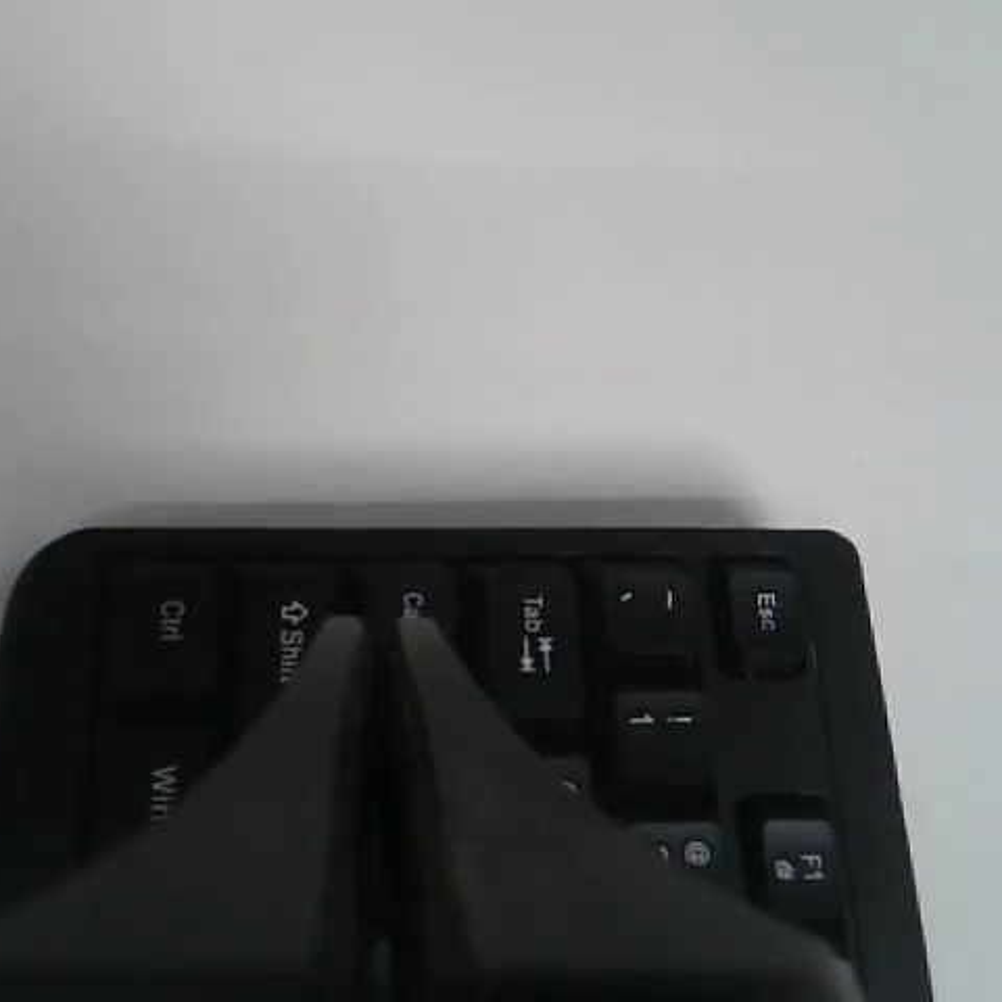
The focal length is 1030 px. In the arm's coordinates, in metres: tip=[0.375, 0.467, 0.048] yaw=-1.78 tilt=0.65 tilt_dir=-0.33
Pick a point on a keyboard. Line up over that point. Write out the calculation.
Keyboard: pixel (685, 673)
Going straight down, the gripper lands at: (338, 753)
Gap right in the picture ≈ 0.054 m
Gap up in the picture ≈ 0.012 m
Picture right, in the arm's axes = (cos(yaw), sin(yaw)) = (cos(-1.78), sin(-1.78)) = (-0.208, -0.978)
Picture up, in the arm's axes = (-sin(yaw), cos(yaw)) = (0.978, -0.208)
Move = gap right × picture right + gap up × picture up = 0.054 × (-0.208, -0.978) + 0.012 × (0.978, -0.208) = (0.001, -0.055) m
New position = tip + move = (0.375, 0.467) + (0.001, -0.055) = (0.376, 0.412) m
Length of the move = √(0.001² + (-0.055)²) = 0.055 m
Lined up to begin with (within 0.02 m)? 0.055 ≥ 0.02, so no
